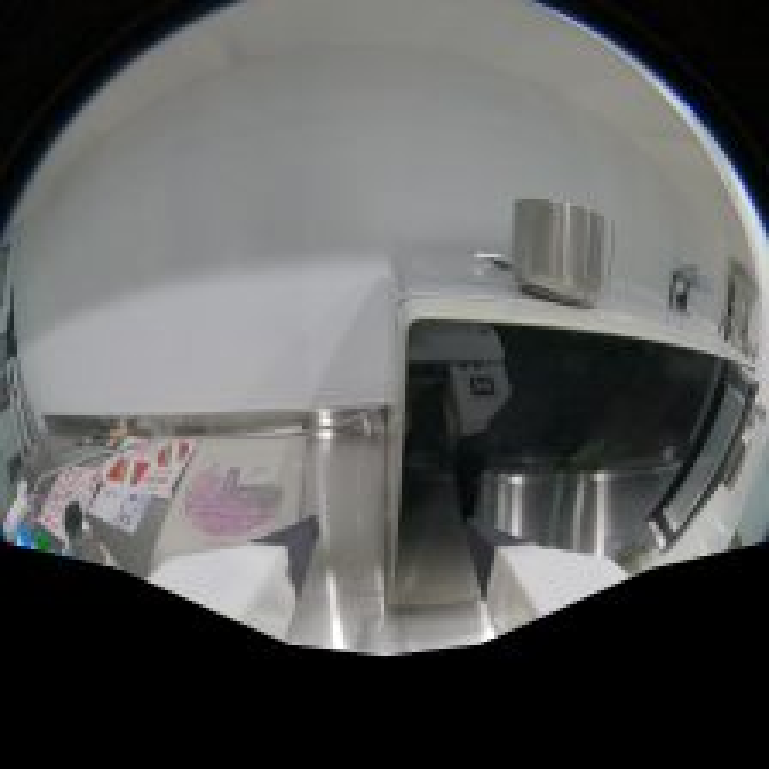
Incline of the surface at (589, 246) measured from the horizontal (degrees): 85°
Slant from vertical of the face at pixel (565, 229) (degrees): 8°
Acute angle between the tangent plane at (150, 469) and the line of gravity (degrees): 90°
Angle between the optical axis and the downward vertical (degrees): 63°
